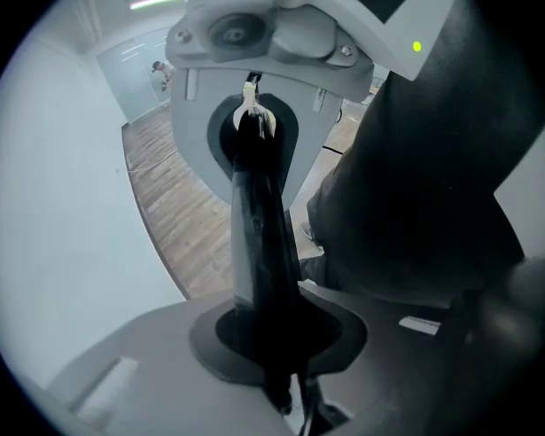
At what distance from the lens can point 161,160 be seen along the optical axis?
1.477 metres

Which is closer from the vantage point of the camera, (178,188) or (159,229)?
(159,229)

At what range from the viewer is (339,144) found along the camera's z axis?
1587mm

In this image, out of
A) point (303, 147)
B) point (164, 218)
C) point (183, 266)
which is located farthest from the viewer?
point (164, 218)

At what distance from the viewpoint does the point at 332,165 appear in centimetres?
149.7

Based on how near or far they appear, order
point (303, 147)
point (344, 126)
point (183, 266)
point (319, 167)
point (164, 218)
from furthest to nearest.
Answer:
point (344, 126) > point (319, 167) > point (164, 218) > point (183, 266) > point (303, 147)

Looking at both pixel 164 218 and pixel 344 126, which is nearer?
pixel 164 218

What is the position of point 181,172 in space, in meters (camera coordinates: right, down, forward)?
(-1.089, -0.544, 1.379)

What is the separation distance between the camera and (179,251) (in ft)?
3.223

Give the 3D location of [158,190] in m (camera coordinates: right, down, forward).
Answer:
(-1.309, -0.319, 1.251)

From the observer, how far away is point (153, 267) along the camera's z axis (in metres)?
0.724

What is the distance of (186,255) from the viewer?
97.2cm

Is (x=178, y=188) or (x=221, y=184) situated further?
(x=178, y=188)

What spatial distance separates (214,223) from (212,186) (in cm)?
112.4

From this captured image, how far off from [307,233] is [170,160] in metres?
1.926

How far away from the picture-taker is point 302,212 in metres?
1.202

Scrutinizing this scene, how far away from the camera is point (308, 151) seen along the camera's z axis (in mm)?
77

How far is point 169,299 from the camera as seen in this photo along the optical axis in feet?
2.058

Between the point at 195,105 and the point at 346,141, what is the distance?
220.6 centimetres

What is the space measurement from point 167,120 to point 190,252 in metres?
3.068

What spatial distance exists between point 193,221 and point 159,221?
39.8cm

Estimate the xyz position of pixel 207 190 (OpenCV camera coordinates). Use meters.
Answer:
(-0.657, -0.284, 1.273)

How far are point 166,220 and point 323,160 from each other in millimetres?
1846
